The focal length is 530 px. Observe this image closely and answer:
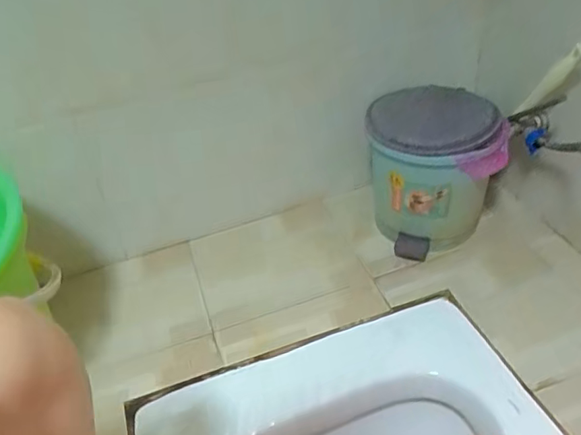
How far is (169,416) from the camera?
0.801 metres

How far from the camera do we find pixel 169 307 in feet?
3.114

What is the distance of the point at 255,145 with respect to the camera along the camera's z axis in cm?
121.0

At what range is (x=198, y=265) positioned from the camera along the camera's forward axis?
3.327 feet

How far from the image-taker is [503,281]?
36.37 inches

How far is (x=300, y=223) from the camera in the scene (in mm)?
1080

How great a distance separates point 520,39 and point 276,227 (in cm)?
61.1

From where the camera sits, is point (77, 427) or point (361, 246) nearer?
point (77, 427)

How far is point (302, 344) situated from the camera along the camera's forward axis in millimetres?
874

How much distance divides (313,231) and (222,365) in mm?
330

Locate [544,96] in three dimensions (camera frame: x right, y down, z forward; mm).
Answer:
(420, -200, 874)

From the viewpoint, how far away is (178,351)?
0.874 m

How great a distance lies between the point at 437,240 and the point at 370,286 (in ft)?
0.499

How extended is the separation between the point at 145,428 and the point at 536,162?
84.4 cm

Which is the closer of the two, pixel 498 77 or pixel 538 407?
pixel 538 407

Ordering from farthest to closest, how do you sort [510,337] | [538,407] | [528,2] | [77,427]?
[528,2]
[510,337]
[538,407]
[77,427]

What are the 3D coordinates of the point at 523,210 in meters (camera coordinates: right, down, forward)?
(0.474, -0.014, 1.078)

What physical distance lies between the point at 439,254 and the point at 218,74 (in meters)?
0.517

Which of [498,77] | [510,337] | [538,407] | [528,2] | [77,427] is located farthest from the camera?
[498,77]

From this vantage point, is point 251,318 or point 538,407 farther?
point 251,318

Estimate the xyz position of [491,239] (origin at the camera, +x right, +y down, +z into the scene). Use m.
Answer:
(0.379, 0.041, 1.000)

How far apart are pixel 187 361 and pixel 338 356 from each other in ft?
0.799

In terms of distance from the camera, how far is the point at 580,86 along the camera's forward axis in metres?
0.851
